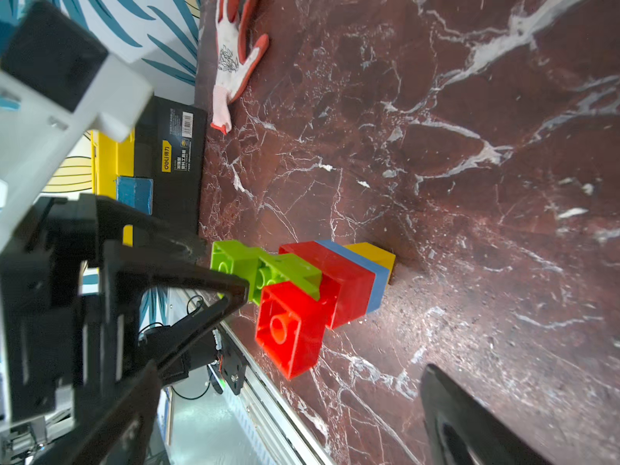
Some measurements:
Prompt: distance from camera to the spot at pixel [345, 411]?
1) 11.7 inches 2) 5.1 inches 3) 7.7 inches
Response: 1)

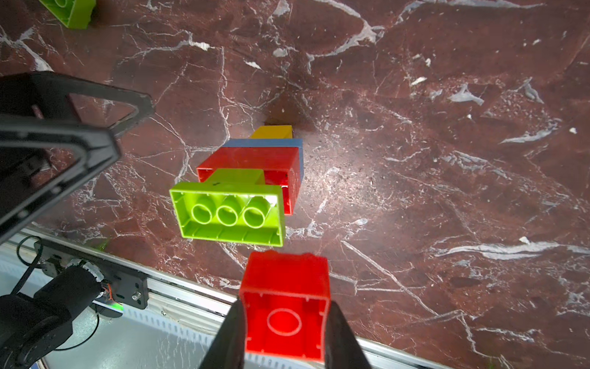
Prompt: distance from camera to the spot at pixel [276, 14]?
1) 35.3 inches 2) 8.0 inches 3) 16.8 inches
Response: 2)

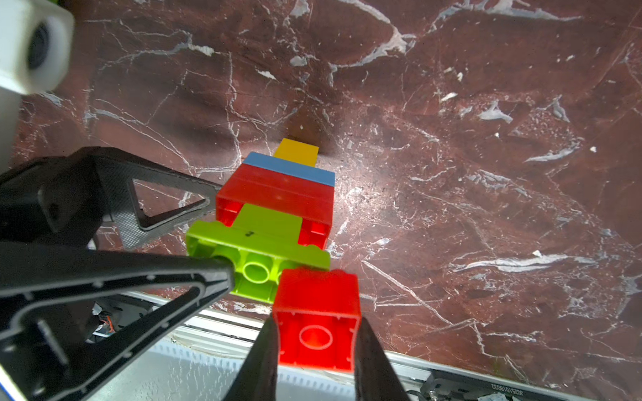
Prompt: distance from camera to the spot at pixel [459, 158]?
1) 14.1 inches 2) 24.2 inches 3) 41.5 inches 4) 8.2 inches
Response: 4)

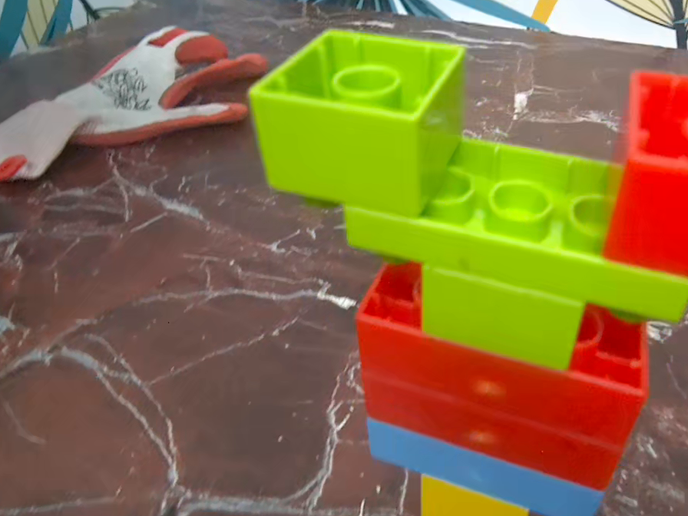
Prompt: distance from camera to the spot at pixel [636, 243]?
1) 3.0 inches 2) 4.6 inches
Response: 1)

